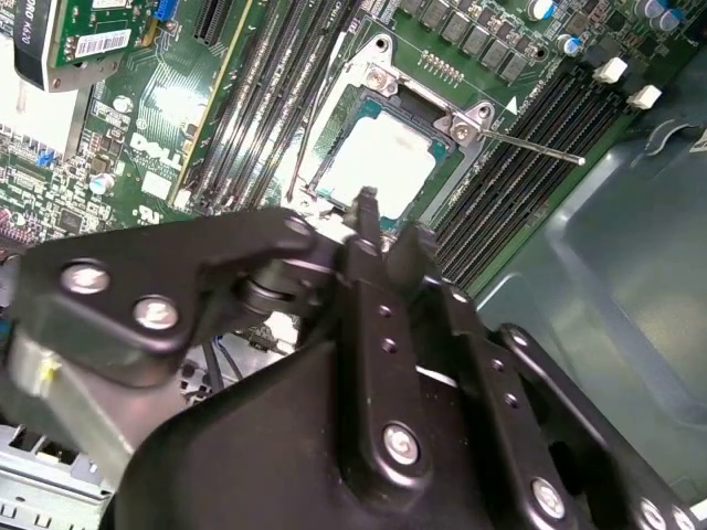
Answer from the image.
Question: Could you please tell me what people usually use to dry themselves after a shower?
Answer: A towel.

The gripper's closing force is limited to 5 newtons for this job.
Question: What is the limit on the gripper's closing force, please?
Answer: The closing force is limited to 5 newtons.

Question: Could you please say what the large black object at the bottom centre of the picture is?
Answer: A robotic hand or gripper.

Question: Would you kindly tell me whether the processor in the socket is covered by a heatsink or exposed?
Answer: The processor is exposed, with no heatsink on top of it.

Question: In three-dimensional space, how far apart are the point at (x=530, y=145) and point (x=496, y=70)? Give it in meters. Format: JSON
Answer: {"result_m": 0.038}

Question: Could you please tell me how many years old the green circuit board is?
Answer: Sorry, the photo doesn't show how old the circuit board is.

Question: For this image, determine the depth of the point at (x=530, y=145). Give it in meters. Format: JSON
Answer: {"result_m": 0.204}

